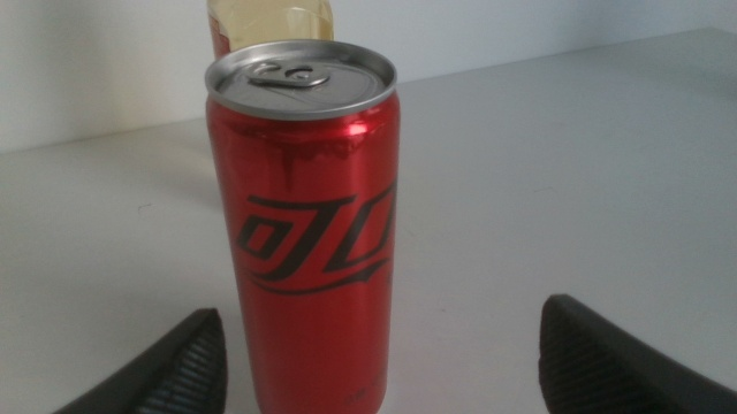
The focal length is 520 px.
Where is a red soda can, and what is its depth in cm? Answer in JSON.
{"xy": [303, 102], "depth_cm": 13.1}
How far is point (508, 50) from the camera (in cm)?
54.6
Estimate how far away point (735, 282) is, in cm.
29.7
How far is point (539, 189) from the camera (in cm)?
38.2
